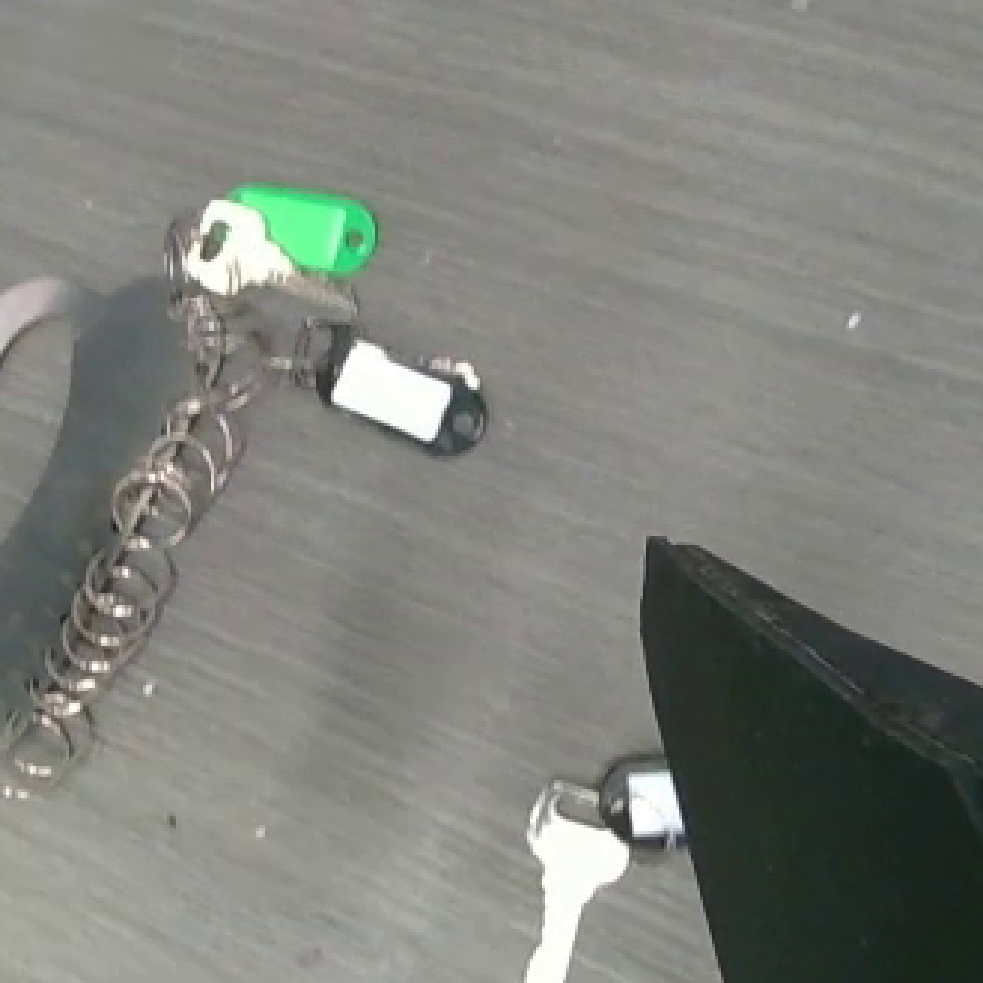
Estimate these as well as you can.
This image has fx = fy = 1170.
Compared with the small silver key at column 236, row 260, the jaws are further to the right in the image.
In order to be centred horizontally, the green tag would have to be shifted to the right.
